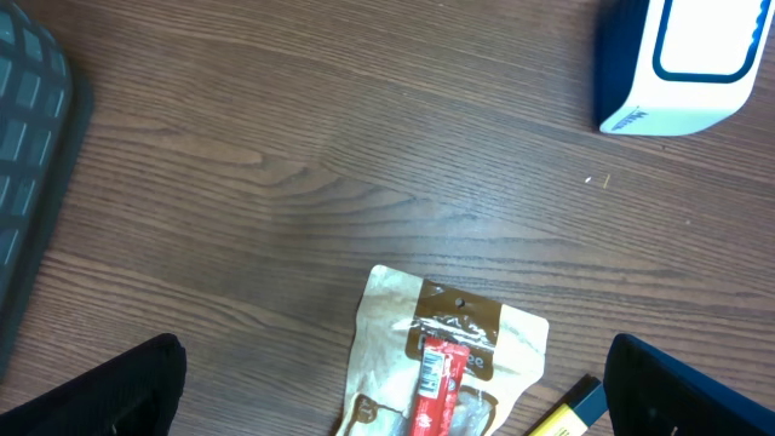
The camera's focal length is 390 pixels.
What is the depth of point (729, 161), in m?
0.340
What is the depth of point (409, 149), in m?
0.332
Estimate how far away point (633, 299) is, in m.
0.332
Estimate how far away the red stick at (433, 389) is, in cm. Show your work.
Real span ≈ 3.0 cm
Edge pixels: (417, 386), (456, 394)
Apparent span = √((456 − 417)² + (394 − 386)²) = 40 px
Depth = focal length × real span ÷ apparent span = 390 × 3.0 ÷ 40 = 29.2 cm
